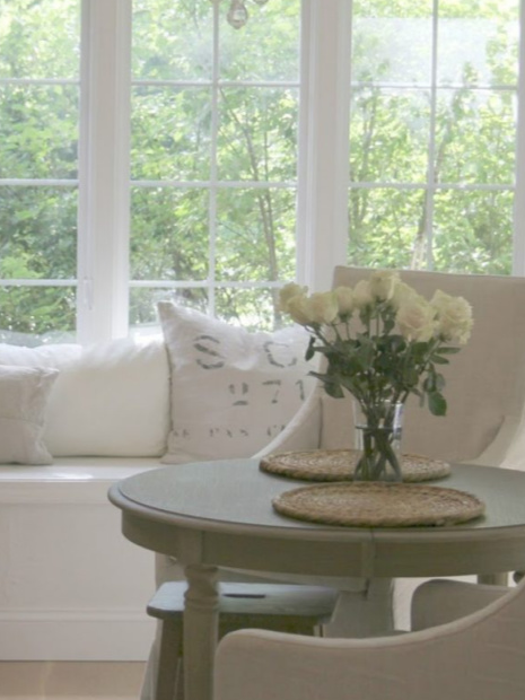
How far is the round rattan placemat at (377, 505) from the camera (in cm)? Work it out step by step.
Endpoints: (271, 505), (483, 505)
Physical size ≈ 37.0 cm
Size in pixels = 483 − 271 = 212 px
Focal length ≈ 2460 px
Distance = focal length × physical size ÷ size in pixels = 2460 × 37.0 ÷ 212 = 429.3 cm
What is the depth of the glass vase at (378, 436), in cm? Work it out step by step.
Endpoints: (378, 401), (378, 481)
Physical size ≈ 15.2 cm
Size in pixels = 481 − 401 = 80 px
Distance = focal length × physical size ÷ size in pixels = 2460 × 15.2 ÷ 80 = 467.4 cm
